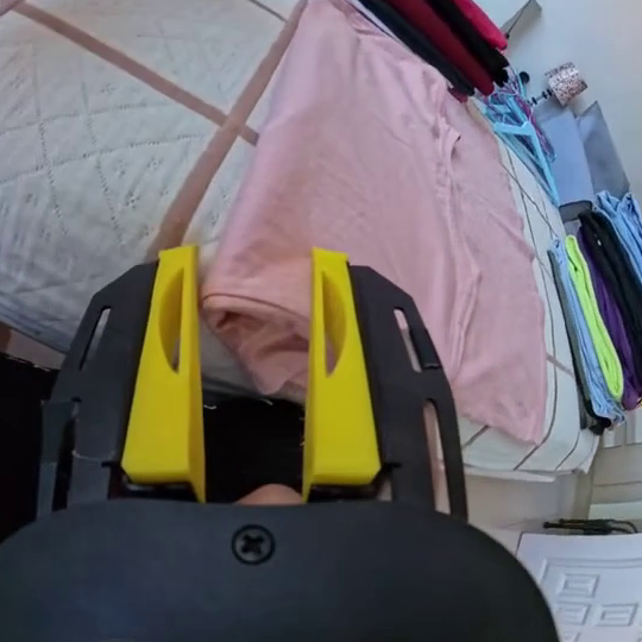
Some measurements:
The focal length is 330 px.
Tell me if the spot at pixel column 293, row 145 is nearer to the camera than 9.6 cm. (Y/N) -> N.
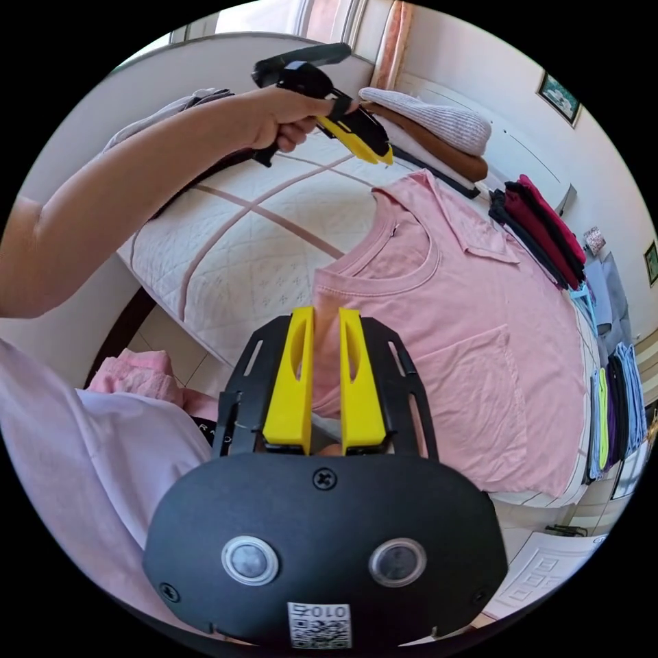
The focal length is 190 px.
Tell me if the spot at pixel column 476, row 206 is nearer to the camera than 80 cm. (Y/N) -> Y.
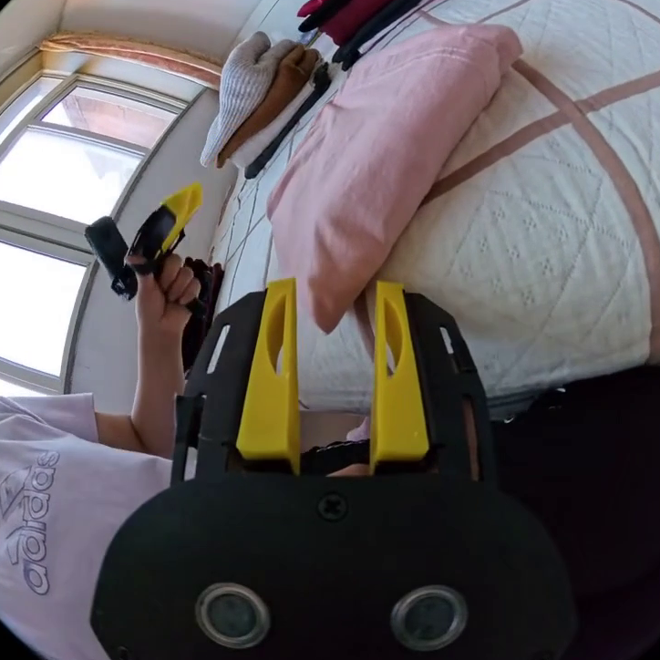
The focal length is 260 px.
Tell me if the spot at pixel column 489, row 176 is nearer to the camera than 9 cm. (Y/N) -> N.
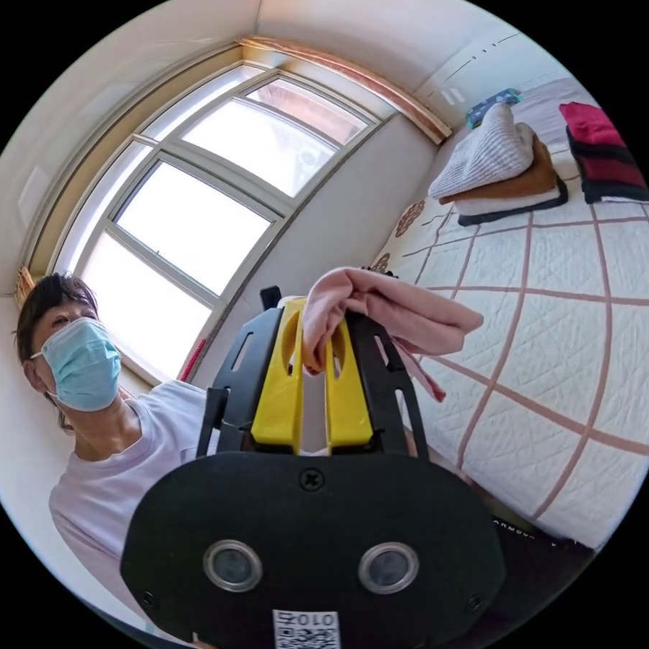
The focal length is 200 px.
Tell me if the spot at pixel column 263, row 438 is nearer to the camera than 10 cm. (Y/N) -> Y.
